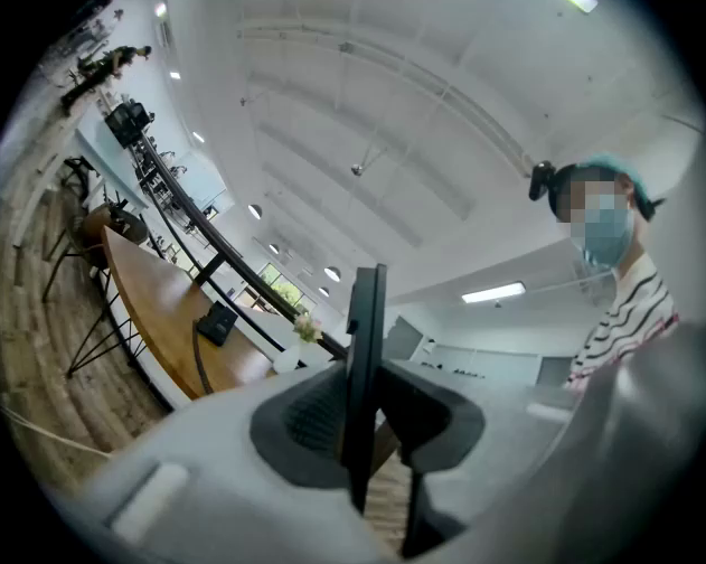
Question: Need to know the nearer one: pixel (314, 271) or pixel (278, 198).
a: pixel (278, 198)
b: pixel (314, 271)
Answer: a

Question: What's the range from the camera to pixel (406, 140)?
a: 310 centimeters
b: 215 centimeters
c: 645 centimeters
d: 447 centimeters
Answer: b

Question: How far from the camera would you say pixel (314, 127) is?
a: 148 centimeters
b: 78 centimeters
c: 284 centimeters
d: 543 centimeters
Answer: c

